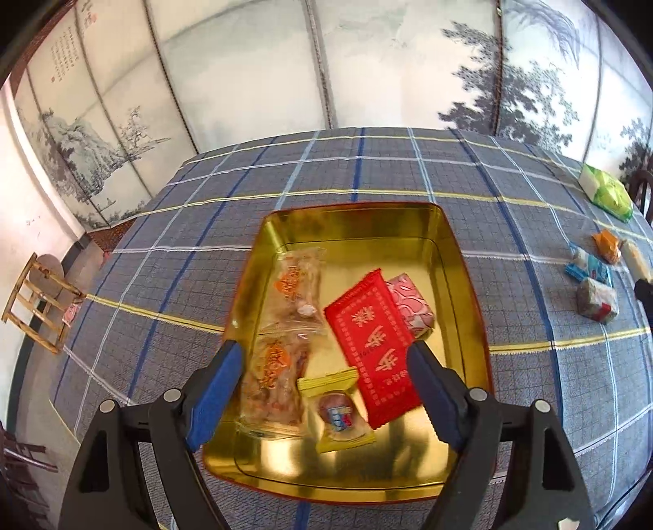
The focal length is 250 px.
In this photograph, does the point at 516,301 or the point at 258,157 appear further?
the point at 258,157

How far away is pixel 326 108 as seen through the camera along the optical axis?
23.83 inches

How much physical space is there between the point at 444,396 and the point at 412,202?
192mm

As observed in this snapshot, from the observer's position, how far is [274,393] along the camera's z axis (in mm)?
159

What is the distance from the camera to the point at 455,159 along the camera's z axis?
0.36 metres

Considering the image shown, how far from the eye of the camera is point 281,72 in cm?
52.1

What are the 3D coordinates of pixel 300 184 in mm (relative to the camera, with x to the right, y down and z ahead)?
(-37, -142, 364)

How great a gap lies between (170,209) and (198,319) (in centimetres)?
29.5

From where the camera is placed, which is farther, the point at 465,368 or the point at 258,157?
the point at 258,157

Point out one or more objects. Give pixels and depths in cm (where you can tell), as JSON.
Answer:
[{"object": "yellow candy pack", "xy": [338, 412], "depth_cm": 14.5}, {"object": "gold tin", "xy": [460, 261], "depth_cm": 17.4}, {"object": "blue-and-white packet", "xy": [587, 266]}, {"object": "red packet", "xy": [374, 346], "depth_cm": 17.2}, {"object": "grey-and-red packet", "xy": [596, 302]}, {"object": "pink wrapped block", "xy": [409, 305], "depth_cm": 18.3}]

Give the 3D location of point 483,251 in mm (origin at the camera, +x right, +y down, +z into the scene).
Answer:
(172, -28, 235)

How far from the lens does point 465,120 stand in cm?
52.8

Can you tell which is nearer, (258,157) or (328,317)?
(328,317)

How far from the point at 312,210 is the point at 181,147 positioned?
850 mm

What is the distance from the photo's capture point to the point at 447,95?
486 millimetres

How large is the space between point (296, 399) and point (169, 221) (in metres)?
0.38

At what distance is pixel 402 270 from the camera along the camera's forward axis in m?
0.24

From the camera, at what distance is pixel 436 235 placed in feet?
0.77
